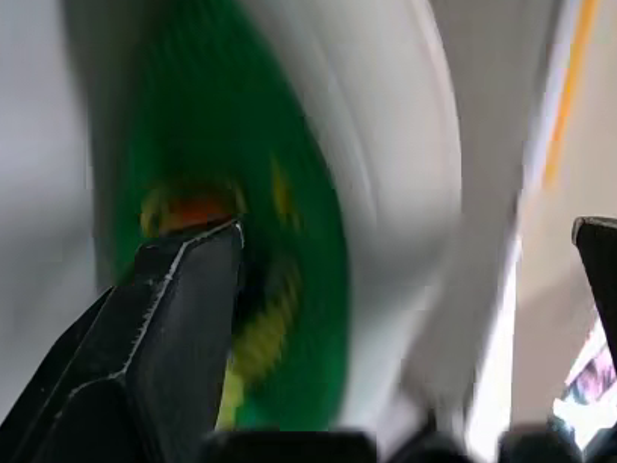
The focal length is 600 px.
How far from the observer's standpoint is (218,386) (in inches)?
3.59

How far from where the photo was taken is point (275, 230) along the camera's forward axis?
0.10m

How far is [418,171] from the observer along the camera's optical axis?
8.8cm

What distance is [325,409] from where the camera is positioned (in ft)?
0.37

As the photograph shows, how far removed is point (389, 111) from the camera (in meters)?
0.08

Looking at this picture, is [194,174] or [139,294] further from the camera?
[194,174]

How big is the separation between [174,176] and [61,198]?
0.083 feet

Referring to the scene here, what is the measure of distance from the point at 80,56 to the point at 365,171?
59mm

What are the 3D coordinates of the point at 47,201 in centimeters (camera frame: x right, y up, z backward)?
(-4.9, 0.6, -11.9)

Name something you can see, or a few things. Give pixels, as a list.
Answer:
- green shoe (257,153)

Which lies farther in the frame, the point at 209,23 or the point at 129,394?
the point at 209,23

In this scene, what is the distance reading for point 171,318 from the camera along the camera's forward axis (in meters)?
0.07

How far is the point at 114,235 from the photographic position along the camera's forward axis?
0.14m

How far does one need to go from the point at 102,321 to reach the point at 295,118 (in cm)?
3.7

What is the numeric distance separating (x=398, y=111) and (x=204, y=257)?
0.113 feet

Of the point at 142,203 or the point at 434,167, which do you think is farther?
the point at 142,203

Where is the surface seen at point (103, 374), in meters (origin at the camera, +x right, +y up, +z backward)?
(-0.020, -0.014, -0.062)

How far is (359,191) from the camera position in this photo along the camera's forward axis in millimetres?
87
